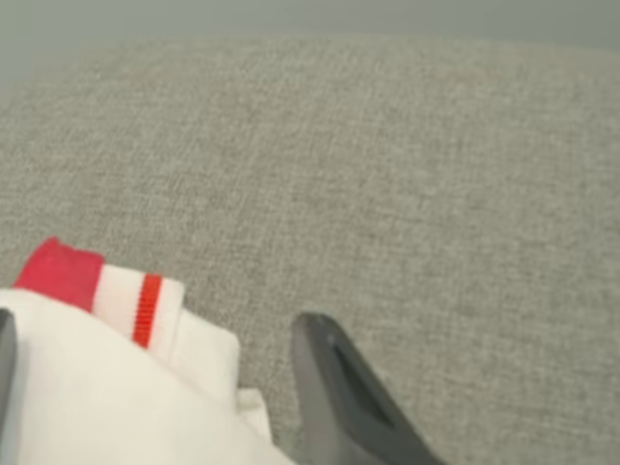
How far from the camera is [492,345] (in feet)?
0.491

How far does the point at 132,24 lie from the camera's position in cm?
57.4

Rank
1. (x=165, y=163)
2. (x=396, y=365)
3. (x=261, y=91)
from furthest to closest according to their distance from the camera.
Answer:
(x=261, y=91), (x=165, y=163), (x=396, y=365)

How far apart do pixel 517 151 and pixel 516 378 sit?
70mm

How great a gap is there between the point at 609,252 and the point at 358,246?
5.2 centimetres

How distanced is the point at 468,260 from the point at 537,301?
0.054 ft

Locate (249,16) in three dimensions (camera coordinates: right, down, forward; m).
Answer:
(-0.047, -0.167, 0.557)

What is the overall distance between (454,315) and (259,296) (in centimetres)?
4.1

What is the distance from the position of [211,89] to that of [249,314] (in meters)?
0.095

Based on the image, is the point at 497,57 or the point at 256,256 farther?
the point at 497,57

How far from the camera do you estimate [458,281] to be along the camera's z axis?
162mm

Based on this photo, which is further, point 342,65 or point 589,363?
point 342,65

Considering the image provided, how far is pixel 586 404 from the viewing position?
0.462ft

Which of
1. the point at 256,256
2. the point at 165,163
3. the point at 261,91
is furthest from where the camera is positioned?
the point at 261,91

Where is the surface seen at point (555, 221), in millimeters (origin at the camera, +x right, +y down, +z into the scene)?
(54, -2, 175)

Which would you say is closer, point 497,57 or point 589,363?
point 589,363

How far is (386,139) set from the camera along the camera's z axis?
0.199 metres

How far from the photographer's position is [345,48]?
237mm

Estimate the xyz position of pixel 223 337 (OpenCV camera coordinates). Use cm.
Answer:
(-1.7, 2.1, 13.8)

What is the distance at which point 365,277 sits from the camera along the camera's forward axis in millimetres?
163

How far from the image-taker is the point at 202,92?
22.2 cm

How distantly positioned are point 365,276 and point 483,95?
76 millimetres

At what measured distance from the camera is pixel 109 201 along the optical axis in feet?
0.608
